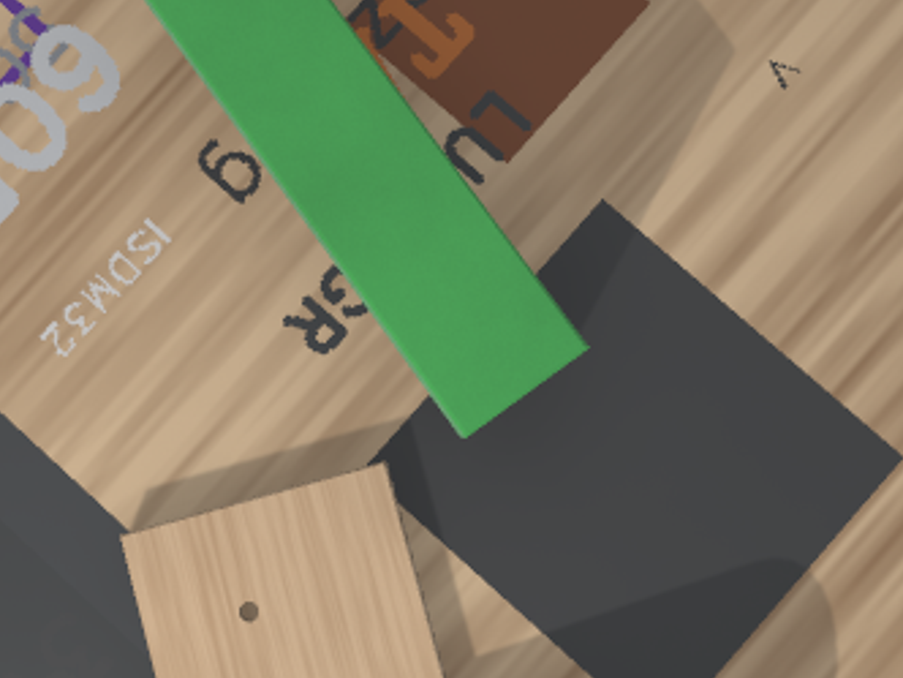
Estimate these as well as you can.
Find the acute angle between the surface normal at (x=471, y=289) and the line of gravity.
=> approx. 0°
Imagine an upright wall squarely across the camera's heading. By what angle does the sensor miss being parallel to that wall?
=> approx. 85°
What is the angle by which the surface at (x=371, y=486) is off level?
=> approx. 1°
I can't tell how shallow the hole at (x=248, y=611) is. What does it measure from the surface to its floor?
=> approx. 0.4 centimeters
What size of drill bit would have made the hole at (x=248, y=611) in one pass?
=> approx. 0.5 centimeters
